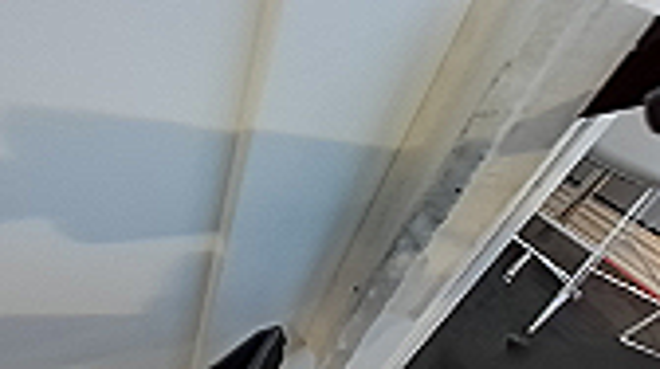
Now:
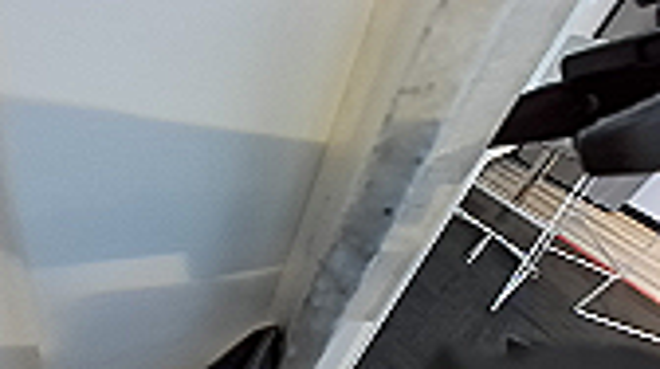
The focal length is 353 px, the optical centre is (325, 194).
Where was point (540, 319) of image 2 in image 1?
[581, 346]
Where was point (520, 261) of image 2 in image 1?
[562, 282]
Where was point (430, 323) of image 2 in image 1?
[464, 340]
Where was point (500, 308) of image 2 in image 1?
[538, 330]
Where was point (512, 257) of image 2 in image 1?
[553, 277]
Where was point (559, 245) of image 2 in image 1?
[606, 268]
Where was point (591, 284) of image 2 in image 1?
[639, 313]
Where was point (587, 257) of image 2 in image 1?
[635, 283]
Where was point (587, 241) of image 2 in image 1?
[635, 265]
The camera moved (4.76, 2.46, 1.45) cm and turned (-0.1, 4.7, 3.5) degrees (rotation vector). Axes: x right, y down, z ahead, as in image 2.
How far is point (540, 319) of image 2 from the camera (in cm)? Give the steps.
Same point in image 1: (581, 346)
Lens distortion: small
Without the rotation = (581, 346) rotated by (0.1, -4.7, -3.5) degrees = (547, 323)
Shift in x = 547 - 540 = 7 px, too small to triangulate
Depth by eye: about 169.3 cm
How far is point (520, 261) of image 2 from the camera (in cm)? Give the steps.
Same point in image 1: (562, 282)
Lens distortion: small
Without the rotation = (562, 282) rotated by (0.1, -4.7, -3.5) degrees = (527, 264)
Shift in x = 527 - 520 = 7 px, too small to triangulate
Depth by eye: about 205.2 cm
